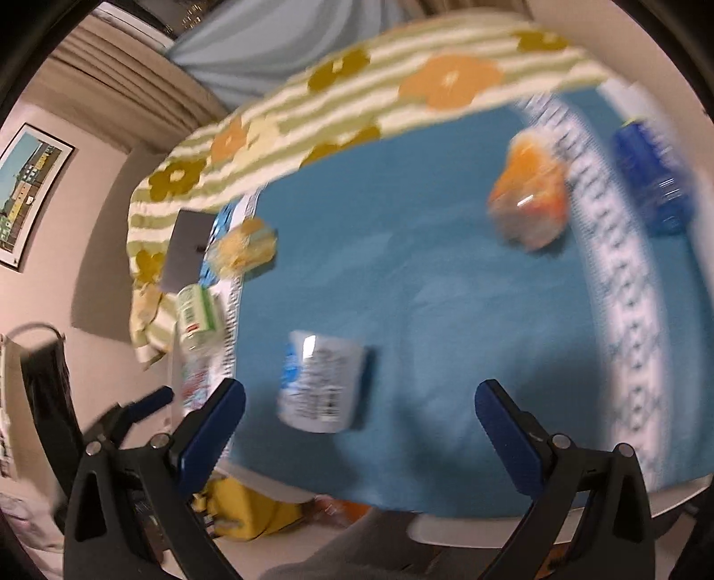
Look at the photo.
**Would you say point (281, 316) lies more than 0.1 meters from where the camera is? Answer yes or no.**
Yes

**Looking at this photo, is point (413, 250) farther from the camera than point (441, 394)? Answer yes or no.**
Yes

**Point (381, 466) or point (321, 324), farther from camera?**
Point (321, 324) sits farther back.

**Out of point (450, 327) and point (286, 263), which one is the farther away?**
That's point (286, 263).

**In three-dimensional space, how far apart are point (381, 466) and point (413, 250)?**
I'd say 0.191 meters.

